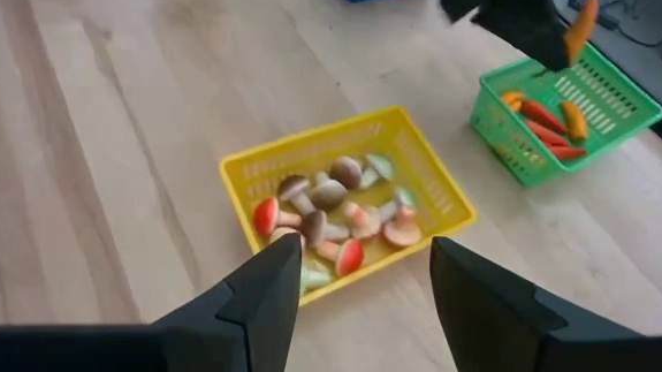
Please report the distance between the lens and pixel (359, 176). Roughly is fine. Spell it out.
thirty centimetres
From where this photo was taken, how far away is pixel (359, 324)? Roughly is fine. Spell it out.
twenty-seven centimetres
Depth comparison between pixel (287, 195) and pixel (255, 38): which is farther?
pixel (255, 38)
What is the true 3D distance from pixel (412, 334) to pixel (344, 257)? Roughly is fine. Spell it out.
eight centimetres
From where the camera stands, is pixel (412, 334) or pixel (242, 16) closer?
pixel (412, 334)
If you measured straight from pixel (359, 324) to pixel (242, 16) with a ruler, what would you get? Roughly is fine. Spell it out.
thirty-four centimetres
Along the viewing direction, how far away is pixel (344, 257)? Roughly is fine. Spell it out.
twenty-seven centimetres
